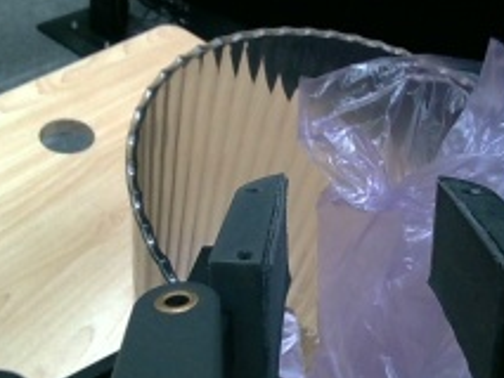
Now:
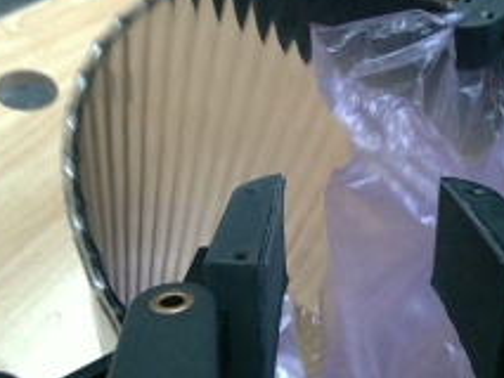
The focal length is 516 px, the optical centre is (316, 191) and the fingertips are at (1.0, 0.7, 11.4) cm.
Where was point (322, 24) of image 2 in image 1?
[308, 76]
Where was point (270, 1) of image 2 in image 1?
[277, 59]
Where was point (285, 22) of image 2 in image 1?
[288, 76]
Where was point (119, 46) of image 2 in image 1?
[161, 93]
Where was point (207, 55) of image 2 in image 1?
[225, 106]
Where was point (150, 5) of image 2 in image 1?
[184, 62]
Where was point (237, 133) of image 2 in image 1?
[247, 174]
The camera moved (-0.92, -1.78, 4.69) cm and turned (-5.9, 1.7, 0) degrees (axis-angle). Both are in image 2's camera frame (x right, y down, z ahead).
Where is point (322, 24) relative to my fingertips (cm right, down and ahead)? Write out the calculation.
Same point in image 1: (308, 76)
Lens distortion: small, but the shift is too small to rely on once the turn is undone
Depth by eye ~ 21.4 cm
Right of the camera = (x - centre x) * depth / focal length = (322 - 316) * 21.4 / 516 = 0.2 cm
Down from the camera = (y - centre y) * depth / focal length = (24 - 191) * 21.4 / 516 = -6.9 cm
Offset = (right, down, depth) - fingertips = (0.2, -6.9, 21.4) - (1.0, 0.7, 11.4) = (-0.8, -7.6, 10.0) cm
Between the fingers? no
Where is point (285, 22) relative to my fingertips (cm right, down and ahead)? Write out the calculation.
Same point in image 1: (288, 76)
Lens distortion: small
With the camera's turn undone = (288, 76) rotated by (5.9, -1.7, 0) degrees = (272, 18)
Disparity in x = 272 - 285 = -13 px
Pixels from centre = 272 - 316 = -44 px
Depth = (focal length * move right - pixels from centre * move ahead) / disparity = (516 * (-0.92) - (-44) * 4.69) / (-13) = (-474.72 - (-206.36)) / (-13) = -268.36 / (-13) = 20.6 cm
Right of the camera = (x - centre x) * depth / focal length = (285 - 316) * 20.6 / 516 = -1.2 cm
Down from the camera = (y - centre y) * depth / focal length = (22 - 191) * 20.6 / 516 = -6.7 cm
Offset = (right, down, depth) - fingertips = (-1.2, -6.7, 20.6) - (1.0, 0.7, 11.4) = (-2.2, -7.4, 9.2) cm
Between the fingers? no
